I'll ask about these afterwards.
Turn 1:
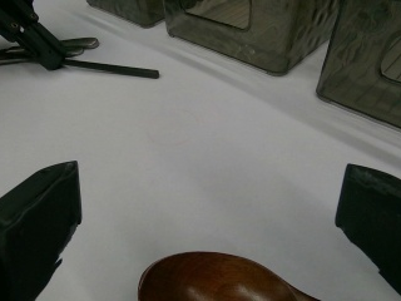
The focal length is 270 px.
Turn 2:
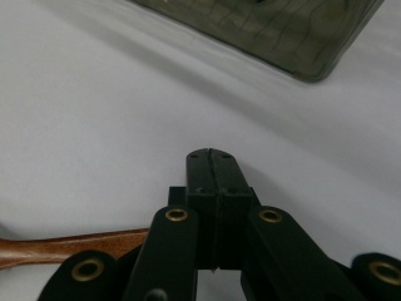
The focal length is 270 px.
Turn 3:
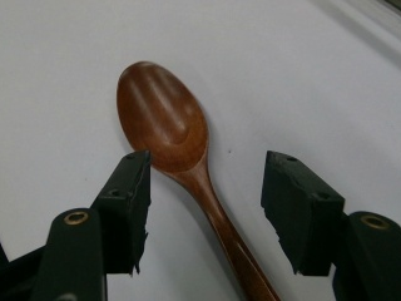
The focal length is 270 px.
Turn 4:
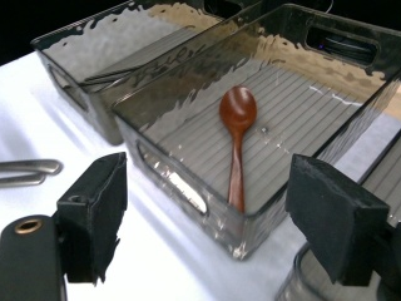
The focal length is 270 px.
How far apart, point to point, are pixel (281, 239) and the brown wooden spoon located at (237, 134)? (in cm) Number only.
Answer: 11.1
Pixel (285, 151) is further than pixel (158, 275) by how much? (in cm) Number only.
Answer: 6.7
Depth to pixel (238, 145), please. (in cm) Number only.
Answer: 28.0
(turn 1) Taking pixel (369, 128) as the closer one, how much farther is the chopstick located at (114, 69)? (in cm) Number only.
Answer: 7.2
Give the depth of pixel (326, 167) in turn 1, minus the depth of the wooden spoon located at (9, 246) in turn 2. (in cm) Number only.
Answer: 7.0
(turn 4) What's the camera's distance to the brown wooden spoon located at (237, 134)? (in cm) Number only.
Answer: 28.9
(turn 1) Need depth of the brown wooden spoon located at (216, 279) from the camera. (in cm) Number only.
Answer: 11.9
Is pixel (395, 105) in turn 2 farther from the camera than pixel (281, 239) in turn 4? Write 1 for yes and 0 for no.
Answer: 0
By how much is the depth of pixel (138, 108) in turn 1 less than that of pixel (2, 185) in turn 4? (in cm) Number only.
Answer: 5.2
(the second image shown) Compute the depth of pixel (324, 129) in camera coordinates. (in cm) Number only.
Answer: 12.2
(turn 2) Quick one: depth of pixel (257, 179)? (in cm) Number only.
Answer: 11.3
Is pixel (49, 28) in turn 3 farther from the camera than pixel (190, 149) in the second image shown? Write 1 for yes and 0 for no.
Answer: 1
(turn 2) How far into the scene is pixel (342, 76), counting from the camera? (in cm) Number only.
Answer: 13.1
